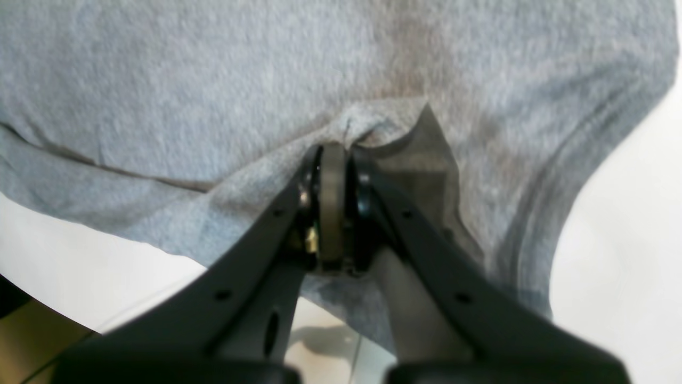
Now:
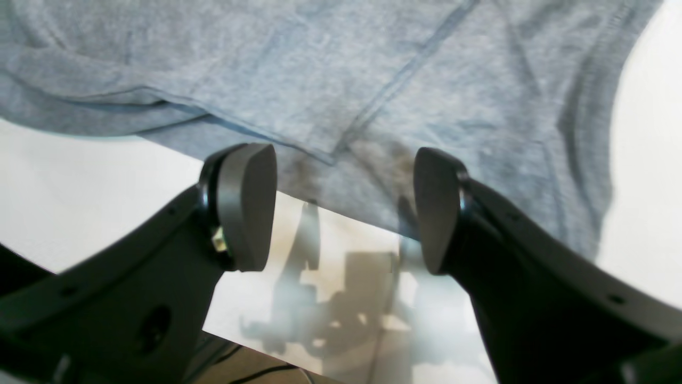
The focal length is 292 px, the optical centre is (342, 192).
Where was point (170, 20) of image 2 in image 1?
[133, 110]
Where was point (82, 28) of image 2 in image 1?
[55, 113]
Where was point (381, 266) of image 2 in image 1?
[346, 341]
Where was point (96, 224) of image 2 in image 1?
[104, 288]
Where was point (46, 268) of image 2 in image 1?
[72, 318]
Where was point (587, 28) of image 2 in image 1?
[545, 138]
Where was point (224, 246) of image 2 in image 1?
on the gripper
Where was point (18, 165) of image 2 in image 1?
[30, 234]
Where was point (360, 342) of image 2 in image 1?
out of view
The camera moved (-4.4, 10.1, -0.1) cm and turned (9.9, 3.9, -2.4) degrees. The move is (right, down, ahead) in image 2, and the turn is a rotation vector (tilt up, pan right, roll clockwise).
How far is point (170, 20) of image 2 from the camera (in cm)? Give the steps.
Same point in image 1: (133, 110)
Lens distortion: small
Without the rotation = (133, 110) rotated by (-9.9, -3.9, 2.4) degrees = (112, 151)
Disparity in y = 151 − 20 = 131 px
Pixels from centre = 151 − 192 = -41 px
Depth = (focal length × move down − pixels from centre × move ahead) ÷ disparity = (292 × 10.1 − (-41) × (-0.1)) ÷ 131 = (2949.2 − 4.1) ÷ 131 = 2945.1 ÷ 131 = 22.5 cm
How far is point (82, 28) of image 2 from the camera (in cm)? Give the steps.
Same point in image 1: (55, 113)
Lens distortion: small
Without the rotation = (55, 113) rotated by (-9.9, -3.9, 2.4) degrees = (27, 149)
Disparity in y = 149 − 28 = 121 px
Pixels from centre = 149 − 192 = -43 px
Depth = (focal length × move down − pixels from centre × move ahead) ÷ disparity = (292 × 10.1 − (-43) × (-0.1)) ÷ 121 = (2949.2 − 4.3) ÷ 121 = 2944.9 ÷ 121 = 24.3 cm
